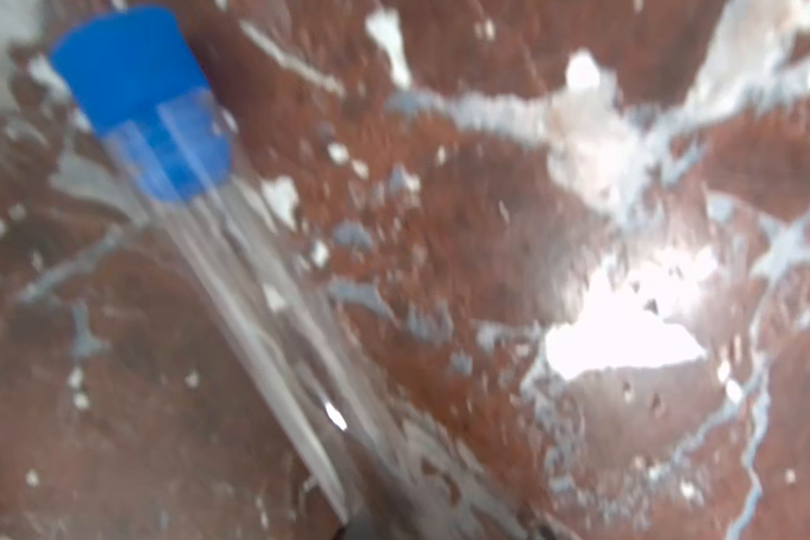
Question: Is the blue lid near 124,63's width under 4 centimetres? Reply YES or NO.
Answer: YES.

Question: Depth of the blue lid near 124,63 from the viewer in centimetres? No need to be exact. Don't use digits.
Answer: Seven centimetres.

